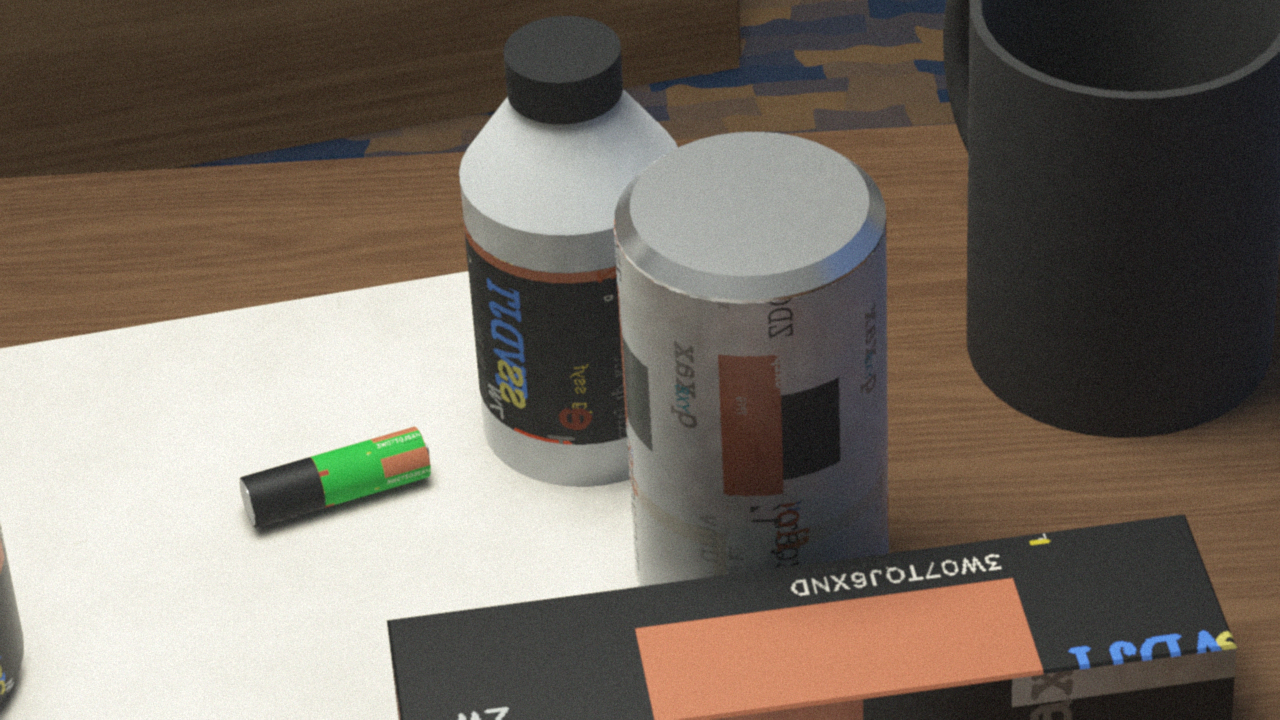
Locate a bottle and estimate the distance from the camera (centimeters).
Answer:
(554,251), 98.8 centimeters

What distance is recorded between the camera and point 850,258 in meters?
0.916

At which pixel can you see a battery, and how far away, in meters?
(335, 476), 1.028 meters

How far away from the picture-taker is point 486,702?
918mm

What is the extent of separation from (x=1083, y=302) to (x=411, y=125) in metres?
1.259

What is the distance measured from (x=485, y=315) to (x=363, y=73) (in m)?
1.215

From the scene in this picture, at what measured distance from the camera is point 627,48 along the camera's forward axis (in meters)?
2.250

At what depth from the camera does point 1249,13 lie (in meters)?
1.034

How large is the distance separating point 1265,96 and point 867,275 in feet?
0.446

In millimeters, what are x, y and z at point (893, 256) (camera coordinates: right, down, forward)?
(73, -30, 1113)

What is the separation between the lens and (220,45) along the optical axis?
2.182 m

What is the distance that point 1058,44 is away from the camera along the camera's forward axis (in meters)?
1.060

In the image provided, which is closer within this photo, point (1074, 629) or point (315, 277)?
point (1074, 629)

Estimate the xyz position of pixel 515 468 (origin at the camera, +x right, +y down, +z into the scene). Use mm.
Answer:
(-34, 29, 1044)

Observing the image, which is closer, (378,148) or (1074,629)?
(1074,629)

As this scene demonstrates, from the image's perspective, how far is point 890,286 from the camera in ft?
3.617

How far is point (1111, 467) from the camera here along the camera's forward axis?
103.7 centimetres

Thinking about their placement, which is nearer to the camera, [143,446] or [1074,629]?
[1074,629]

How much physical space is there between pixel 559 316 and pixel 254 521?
0.331 feet
